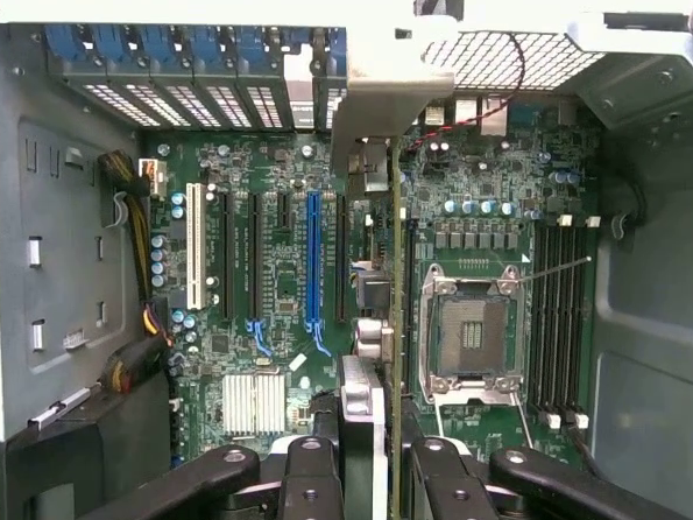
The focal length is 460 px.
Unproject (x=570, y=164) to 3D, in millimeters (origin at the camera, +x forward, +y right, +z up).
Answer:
(336, 162, 69)

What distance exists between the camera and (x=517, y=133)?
332mm

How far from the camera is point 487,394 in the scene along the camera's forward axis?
329 millimetres

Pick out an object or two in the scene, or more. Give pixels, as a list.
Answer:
- gpu (396, 324)

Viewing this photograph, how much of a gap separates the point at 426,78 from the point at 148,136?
27.4 cm

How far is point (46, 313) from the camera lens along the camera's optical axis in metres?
0.210

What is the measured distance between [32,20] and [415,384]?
0.975ft

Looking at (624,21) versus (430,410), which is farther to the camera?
(430,410)

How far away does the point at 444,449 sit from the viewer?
10.7 centimetres

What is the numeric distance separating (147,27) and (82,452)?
0.634 ft

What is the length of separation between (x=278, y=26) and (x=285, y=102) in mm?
80

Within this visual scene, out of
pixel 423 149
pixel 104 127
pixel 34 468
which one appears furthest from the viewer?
pixel 423 149

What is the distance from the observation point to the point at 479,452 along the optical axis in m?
0.341

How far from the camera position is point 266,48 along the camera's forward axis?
21.2cm

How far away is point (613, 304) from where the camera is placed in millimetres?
326

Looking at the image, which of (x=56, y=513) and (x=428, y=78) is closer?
(x=428, y=78)

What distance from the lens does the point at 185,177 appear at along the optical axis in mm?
321

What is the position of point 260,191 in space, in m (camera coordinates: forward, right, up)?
(0.325, -0.061, 0.048)
